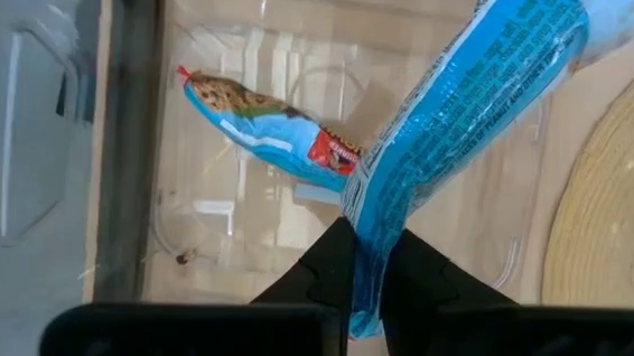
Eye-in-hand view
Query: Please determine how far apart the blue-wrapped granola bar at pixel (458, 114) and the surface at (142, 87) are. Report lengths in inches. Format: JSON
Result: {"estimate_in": 7.4}
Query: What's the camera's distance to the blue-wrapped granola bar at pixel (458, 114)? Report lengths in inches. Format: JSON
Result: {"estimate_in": 2.9}
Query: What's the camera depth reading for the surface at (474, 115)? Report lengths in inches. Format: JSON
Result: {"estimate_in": 2.9}
